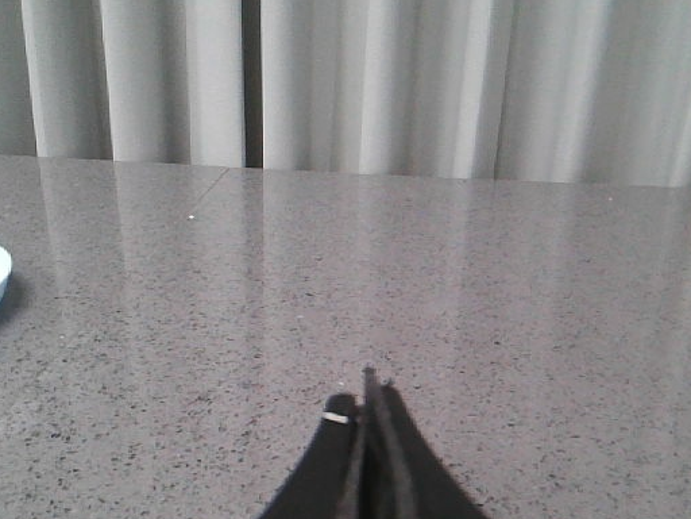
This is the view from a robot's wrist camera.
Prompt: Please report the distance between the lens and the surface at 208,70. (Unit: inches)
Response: Roughly 30 inches.

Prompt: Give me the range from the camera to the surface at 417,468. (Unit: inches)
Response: Roughly 3 inches.

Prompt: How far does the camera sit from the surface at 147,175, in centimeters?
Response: Roughly 72 centimeters.

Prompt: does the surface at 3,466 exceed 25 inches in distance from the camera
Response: Nope.

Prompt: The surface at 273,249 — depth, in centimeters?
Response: Roughly 51 centimeters.

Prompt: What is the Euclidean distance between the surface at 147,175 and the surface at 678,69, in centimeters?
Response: Roughly 59 centimeters.

